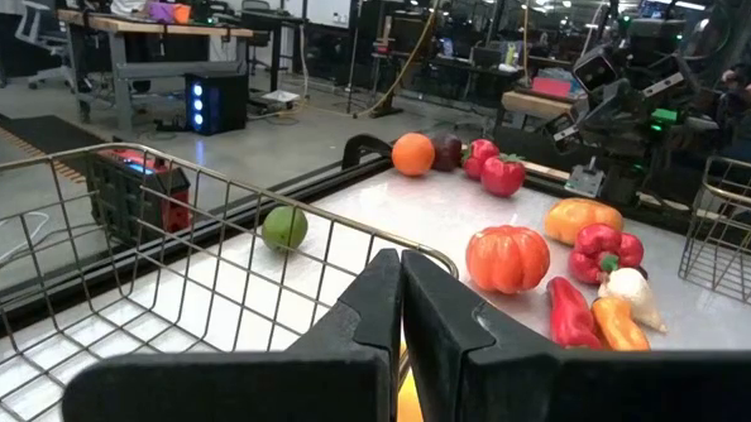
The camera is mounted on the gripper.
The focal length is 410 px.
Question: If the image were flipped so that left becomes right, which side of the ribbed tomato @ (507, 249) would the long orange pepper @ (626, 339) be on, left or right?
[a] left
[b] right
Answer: a

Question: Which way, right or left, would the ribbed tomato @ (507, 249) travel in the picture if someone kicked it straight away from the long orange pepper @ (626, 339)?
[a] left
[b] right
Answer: a

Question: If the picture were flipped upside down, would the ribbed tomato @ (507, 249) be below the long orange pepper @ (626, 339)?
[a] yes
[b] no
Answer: a

